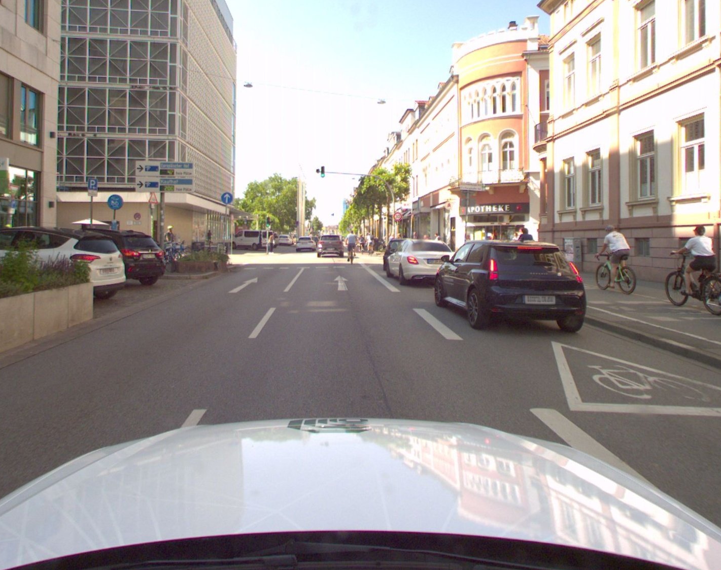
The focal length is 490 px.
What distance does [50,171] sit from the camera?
2188 cm

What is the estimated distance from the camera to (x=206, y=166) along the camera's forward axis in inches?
1956

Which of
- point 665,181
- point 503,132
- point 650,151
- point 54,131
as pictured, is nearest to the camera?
point 665,181

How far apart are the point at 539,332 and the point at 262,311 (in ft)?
16.7

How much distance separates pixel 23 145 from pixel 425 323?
67.2 feet

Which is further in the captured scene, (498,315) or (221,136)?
(221,136)

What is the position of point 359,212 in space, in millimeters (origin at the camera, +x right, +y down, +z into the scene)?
(-347, -10666, 71801)

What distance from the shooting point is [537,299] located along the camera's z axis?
8.03 m

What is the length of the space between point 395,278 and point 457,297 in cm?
806

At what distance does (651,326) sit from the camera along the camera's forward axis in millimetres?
8563

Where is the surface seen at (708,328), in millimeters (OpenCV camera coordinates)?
(5546, 644, 8548)

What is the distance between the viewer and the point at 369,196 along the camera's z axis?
50.6 meters

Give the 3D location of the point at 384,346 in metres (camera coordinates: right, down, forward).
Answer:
(0.29, 0.80, 6.79)

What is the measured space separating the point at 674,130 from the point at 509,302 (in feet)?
35.6

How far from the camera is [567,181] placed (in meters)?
21.7

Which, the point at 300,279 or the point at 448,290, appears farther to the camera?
the point at 300,279

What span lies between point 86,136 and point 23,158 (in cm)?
2099

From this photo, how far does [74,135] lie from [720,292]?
1696 inches

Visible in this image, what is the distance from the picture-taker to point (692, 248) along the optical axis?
33.9 feet

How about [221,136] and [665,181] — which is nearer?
[665,181]

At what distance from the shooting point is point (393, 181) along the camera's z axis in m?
39.8

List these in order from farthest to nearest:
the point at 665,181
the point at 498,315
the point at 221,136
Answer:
1. the point at 221,136
2. the point at 665,181
3. the point at 498,315

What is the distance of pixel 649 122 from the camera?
15967mm
